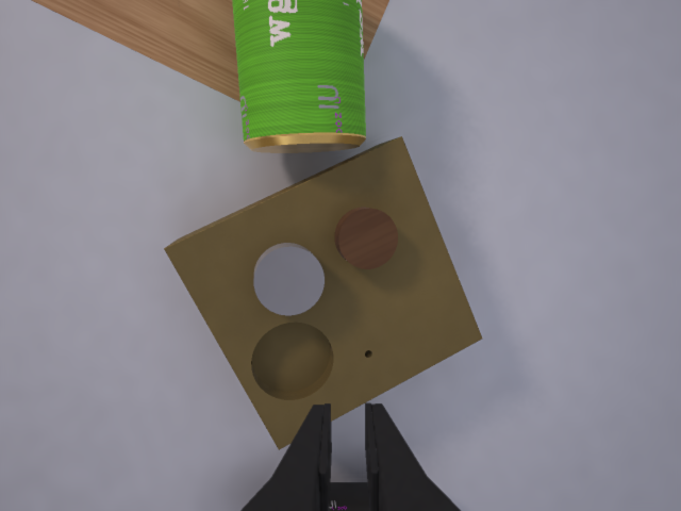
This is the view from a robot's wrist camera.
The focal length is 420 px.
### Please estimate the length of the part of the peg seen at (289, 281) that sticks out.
17 millimetres.

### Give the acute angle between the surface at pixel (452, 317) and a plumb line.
90°.

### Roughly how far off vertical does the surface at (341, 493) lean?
1°.

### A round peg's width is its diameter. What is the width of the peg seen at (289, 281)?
40 millimetres.

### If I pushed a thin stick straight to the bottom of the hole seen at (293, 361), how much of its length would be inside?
12 millimetres.

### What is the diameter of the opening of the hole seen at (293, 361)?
52 millimetres.

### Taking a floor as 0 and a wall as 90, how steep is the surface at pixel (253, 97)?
54°.

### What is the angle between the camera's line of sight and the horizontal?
75°.

